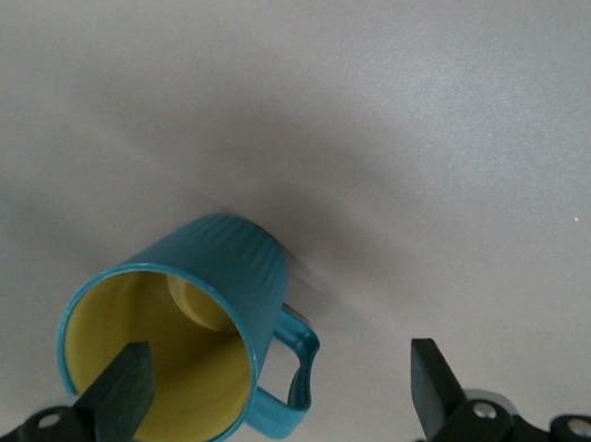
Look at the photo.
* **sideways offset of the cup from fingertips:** left by 1.9 inches
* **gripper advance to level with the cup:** 3.6 inches
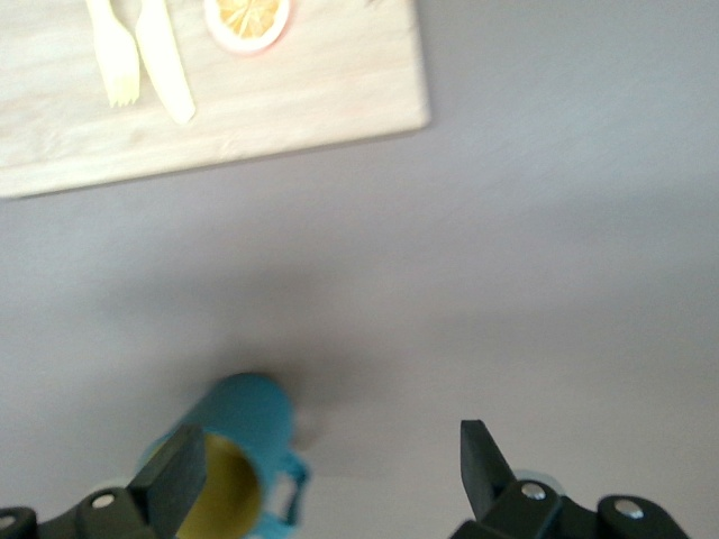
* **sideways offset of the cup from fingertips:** left by 2.7 inches
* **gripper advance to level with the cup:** 4.8 inches
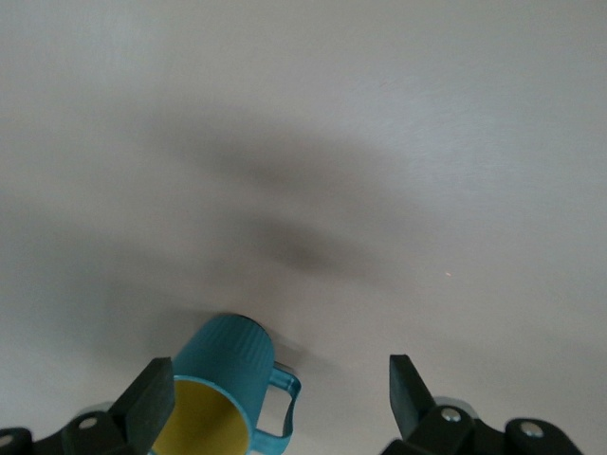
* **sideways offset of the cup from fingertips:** left by 1.7 inches
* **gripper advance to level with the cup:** 3.2 inches
